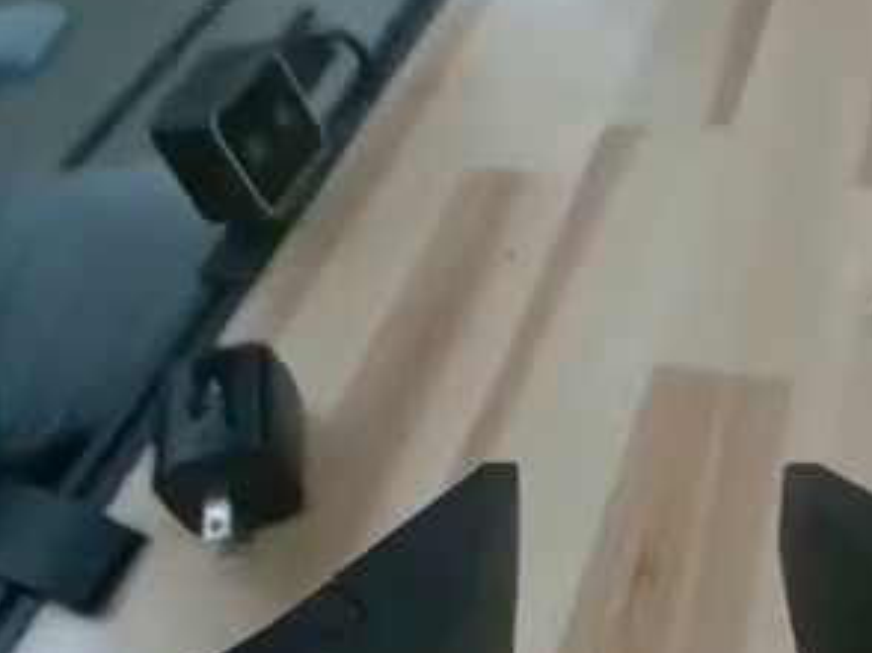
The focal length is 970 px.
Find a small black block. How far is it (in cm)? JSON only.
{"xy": [232, 443], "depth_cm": 23.6}
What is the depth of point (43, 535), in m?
0.261
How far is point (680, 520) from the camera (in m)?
0.232
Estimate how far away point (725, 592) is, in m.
0.218
